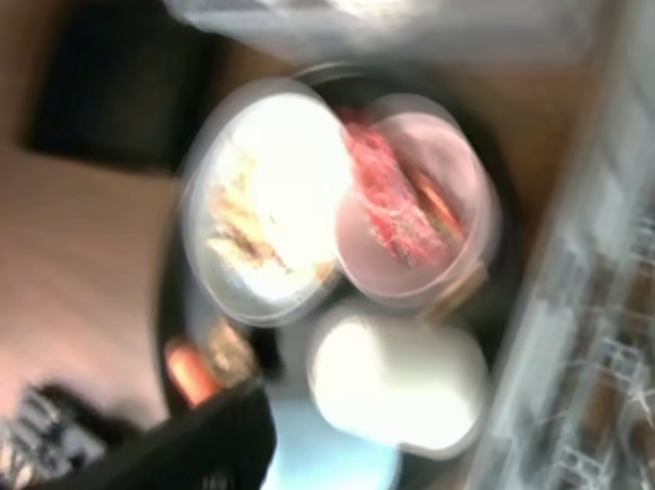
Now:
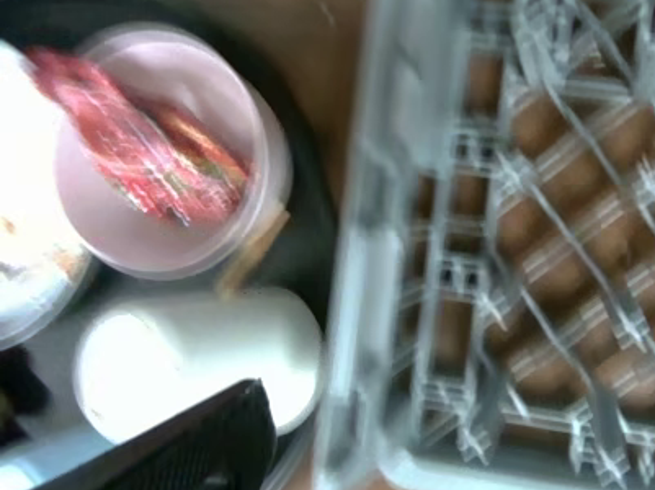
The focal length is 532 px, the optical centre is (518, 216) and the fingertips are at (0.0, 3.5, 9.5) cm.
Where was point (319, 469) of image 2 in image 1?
out of view
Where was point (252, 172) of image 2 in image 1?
[467, 235]
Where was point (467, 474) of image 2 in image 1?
out of view
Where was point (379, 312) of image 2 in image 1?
[543, 376]
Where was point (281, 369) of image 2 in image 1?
[452, 402]
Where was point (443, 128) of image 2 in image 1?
[629, 226]
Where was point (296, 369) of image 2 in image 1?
[463, 406]
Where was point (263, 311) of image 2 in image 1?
[449, 350]
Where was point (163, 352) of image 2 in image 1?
[373, 360]
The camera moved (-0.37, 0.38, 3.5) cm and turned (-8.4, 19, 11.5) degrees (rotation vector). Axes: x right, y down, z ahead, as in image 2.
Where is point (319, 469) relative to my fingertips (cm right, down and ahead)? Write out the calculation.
Same point in image 1: out of view, so can't triangulate
Depth ≈ 20.3 cm
Right of the camera ≈ -7.7 cm
Down from the camera ≈ 9.8 cm
From the fingertips = (right, down, depth) - fingertips = (-7.7, 9.8, 20.3) - (0.0, 3.5, 9.5) = (-7.7, 6.3, 10.8) cm
Would the fingertips close on that exact spot? no
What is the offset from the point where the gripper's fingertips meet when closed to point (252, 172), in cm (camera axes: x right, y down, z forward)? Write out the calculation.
Same point in image 1: (467, 235)
Lens distortion: small, but there's too little parallax to triangulate reliably
Depth ≈ 28.0 cm
Right of the camera = (x - centre x) * depth / focal length = (252 - 518) * 28.0 / 532 = -14.0 cm
Down from the camera = (y - centre y) * depth / focal length = (172 - 216) * 28.0 / 532 = -2.3 cm
From the fingertips = (right, down, depth) - fingertips = (-14.0, -2.3, 28.0) - (0.0, 3.5, 9.5) = (-14.0, -5.8, 18.5) cm
Would the fingertips close on that exact spot? no
